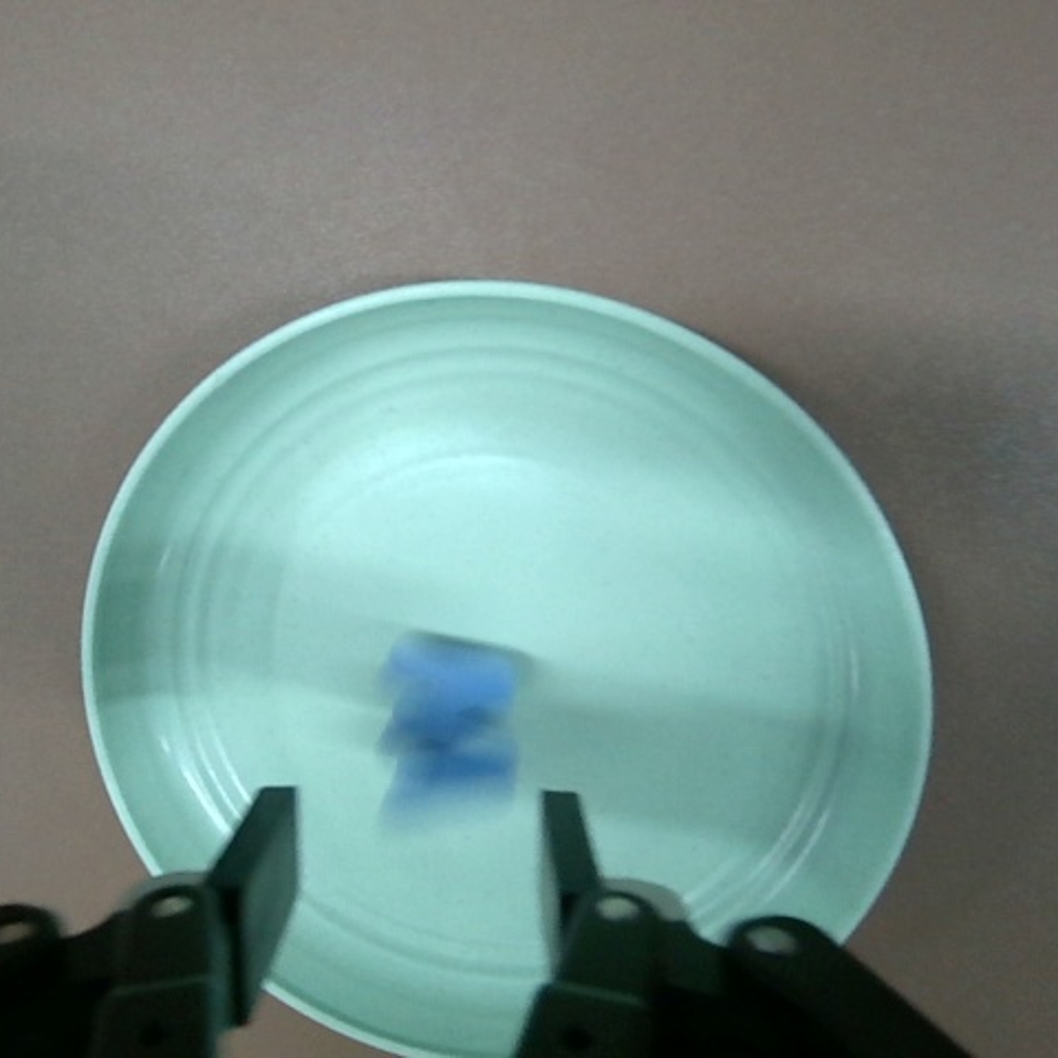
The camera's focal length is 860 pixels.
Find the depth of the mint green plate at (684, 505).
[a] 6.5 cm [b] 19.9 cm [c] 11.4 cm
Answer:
b
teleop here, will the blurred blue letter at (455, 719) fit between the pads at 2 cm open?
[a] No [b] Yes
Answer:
a
